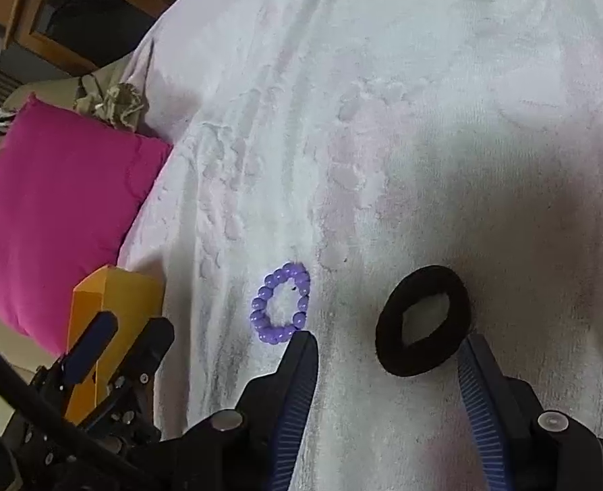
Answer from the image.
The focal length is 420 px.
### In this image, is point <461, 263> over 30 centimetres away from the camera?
No

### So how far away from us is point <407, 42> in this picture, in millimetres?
244 millimetres

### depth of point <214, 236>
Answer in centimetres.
34.7 centimetres

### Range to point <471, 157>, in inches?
7.0 inches

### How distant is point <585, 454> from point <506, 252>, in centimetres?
10.9 centimetres

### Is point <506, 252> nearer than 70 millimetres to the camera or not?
No

